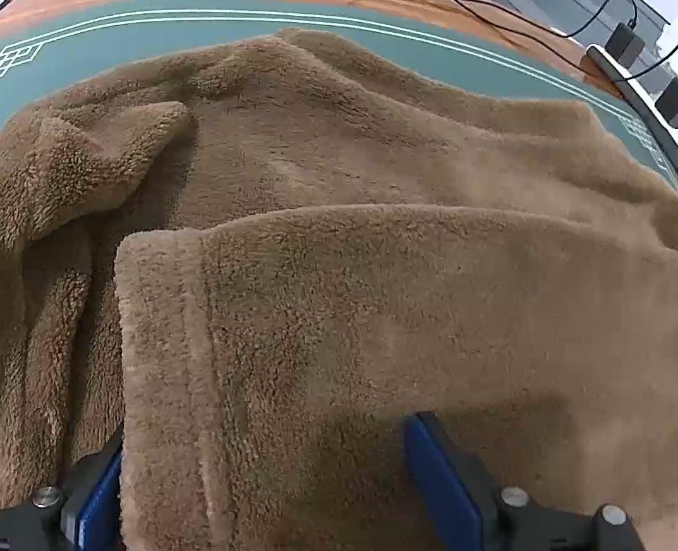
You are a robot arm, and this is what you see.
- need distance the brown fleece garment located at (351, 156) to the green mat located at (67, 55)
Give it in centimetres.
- 26.8 cm
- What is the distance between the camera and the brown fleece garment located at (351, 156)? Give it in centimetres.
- 16.3 cm
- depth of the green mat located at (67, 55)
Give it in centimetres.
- 22.3 cm
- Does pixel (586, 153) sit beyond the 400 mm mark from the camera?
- no
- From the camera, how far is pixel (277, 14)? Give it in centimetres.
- 28.3 cm
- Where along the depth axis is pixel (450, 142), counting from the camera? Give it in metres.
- 0.182 m
